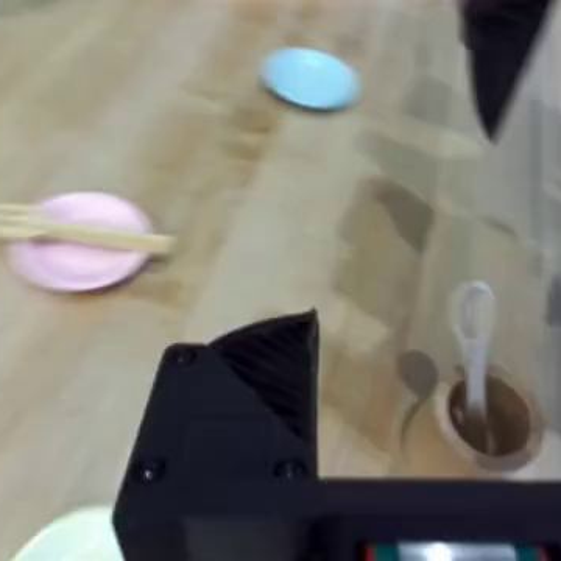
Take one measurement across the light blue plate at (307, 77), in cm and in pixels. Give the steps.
True span ≈ 9.0 cm
Edges: (259, 69), (358, 89)
Span in pixels = sqrt((358 - 259)^2 + (89 - 69)^2) = 101 px
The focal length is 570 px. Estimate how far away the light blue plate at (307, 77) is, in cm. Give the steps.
Depth = focal length * true span / span in pixels = 570 * 9.0 / 101 = 50.8 cm
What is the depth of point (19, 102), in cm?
43.5
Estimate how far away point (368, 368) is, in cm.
35.5
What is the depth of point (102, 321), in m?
0.34
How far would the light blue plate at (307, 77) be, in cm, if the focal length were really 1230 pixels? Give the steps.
Depth = focal length * true span / span in pixels = 1230 * 9.0 / 101 = 109.6 cm
